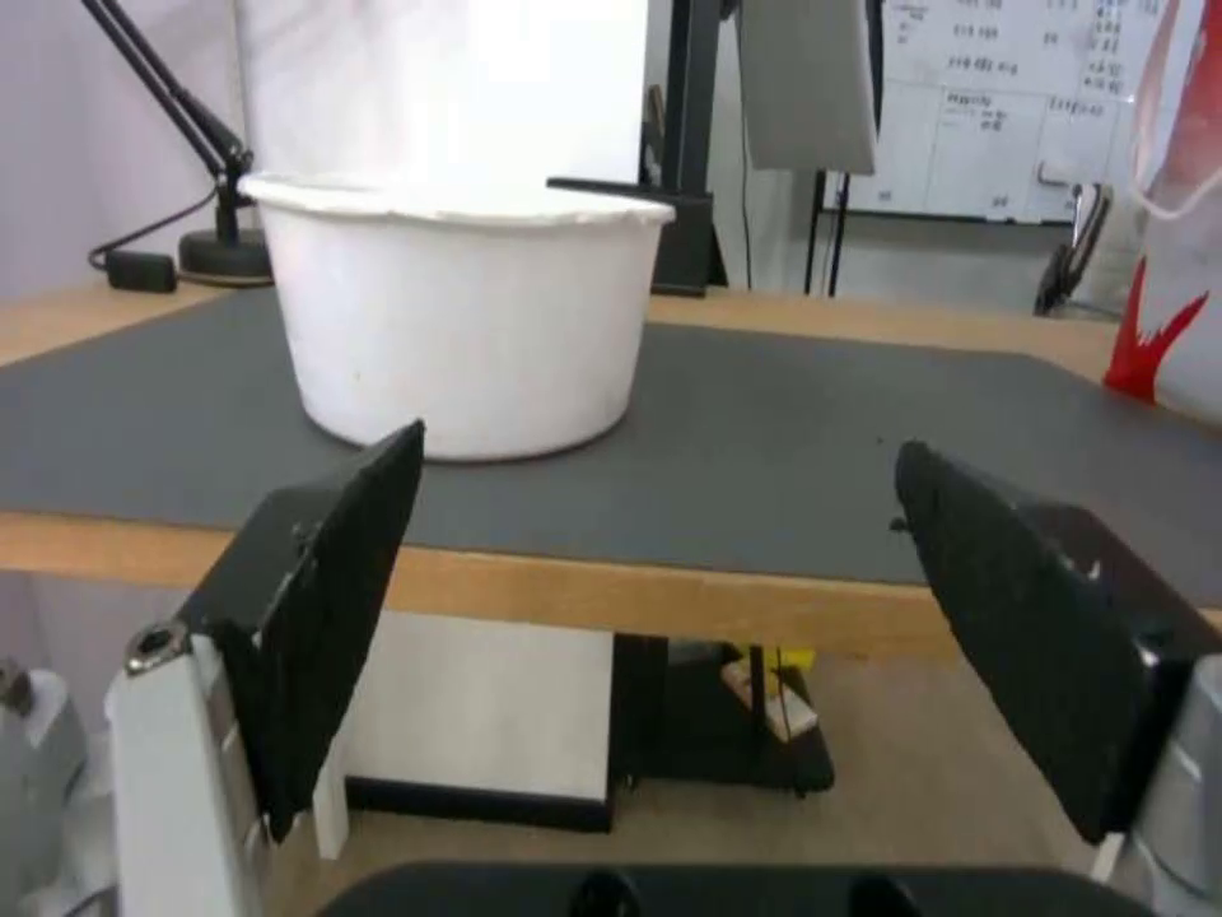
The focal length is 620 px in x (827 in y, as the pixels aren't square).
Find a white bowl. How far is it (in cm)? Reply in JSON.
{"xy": [472, 310], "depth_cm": 28.0}
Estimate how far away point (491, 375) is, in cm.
29.5
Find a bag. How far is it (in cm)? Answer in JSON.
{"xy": [1169, 341], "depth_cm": 45.8}
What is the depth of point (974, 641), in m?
0.10
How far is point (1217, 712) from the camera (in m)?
0.07
